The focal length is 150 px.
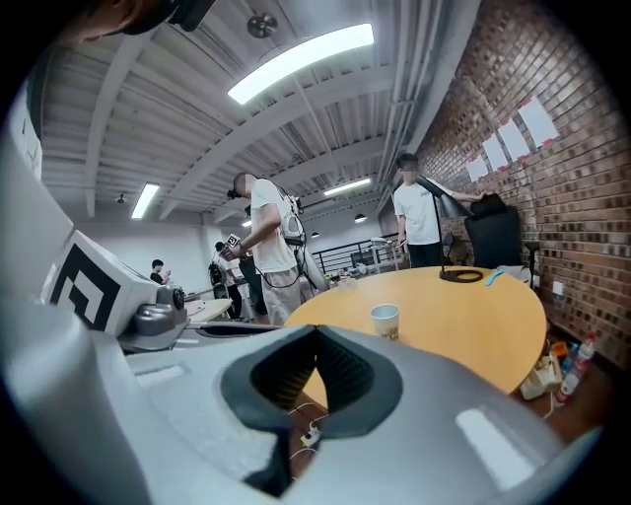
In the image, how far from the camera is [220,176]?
8.652 feet

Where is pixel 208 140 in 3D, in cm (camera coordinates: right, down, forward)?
(-167.1, -171.4, 168.8)

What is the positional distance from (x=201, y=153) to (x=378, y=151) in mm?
3301

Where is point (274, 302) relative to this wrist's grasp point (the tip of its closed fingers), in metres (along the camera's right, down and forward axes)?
(-0.286, 0.305, 0.886)

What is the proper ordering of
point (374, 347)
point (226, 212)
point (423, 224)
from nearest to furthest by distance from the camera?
point (374, 347), point (423, 224), point (226, 212)

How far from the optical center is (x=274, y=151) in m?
2.476

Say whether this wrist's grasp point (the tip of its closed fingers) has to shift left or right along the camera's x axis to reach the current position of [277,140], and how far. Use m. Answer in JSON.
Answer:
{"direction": "left", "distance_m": 0.673}

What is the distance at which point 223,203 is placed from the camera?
380.4 centimetres

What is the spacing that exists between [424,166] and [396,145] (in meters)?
0.666

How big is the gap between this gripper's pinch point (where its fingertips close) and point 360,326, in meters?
0.428

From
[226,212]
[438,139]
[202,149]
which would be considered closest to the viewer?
[438,139]

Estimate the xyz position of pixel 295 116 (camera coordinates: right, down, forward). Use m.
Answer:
(-0.262, -1.660, 1.465)

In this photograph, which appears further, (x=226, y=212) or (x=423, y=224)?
(x=226, y=212)

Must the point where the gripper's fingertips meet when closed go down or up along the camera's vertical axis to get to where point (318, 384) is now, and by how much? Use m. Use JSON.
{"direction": "down", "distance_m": 0.238}

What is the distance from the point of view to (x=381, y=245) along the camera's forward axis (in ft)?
12.371

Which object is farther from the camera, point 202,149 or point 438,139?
point 202,149

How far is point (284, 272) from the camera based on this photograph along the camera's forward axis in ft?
3.315

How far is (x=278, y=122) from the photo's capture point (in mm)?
1516

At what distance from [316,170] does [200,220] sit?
12.069ft

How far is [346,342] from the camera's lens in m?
0.078

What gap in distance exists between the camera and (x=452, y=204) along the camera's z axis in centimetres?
50.0

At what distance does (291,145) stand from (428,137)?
2360mm

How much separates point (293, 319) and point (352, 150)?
331.4cm

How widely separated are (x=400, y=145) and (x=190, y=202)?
5.024 metres

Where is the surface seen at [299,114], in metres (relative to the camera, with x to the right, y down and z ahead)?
(-0.212, -1.676, 1.450)

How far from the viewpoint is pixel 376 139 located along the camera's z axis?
2.564 meters

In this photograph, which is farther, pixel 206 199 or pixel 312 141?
pixel 206 199
